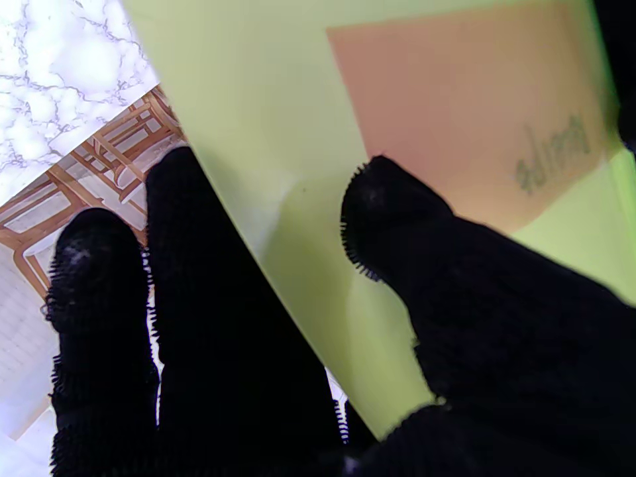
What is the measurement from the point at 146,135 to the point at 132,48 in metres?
0.36

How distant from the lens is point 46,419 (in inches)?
18.29

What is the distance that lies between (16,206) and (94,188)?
11.5cm

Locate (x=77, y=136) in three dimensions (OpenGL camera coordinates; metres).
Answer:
(-0.269, 0.114, -0.387)

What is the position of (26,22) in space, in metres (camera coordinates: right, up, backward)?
(-0.194, 0.144, -0.227)

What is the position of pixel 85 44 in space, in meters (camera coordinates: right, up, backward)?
(-0.194, 0.162, -0.289)

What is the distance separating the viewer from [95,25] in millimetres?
282

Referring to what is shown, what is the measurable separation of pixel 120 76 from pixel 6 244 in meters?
0.33

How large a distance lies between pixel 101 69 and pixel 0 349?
15.98 inches

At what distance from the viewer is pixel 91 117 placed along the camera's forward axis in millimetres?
382

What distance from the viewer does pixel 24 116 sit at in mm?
292

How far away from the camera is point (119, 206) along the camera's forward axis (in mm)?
617

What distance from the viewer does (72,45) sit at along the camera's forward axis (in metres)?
0.28

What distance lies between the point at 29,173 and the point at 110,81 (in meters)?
0.13

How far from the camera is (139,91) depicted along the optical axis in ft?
1.40

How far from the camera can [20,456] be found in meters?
0.43

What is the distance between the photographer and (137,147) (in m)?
0.66
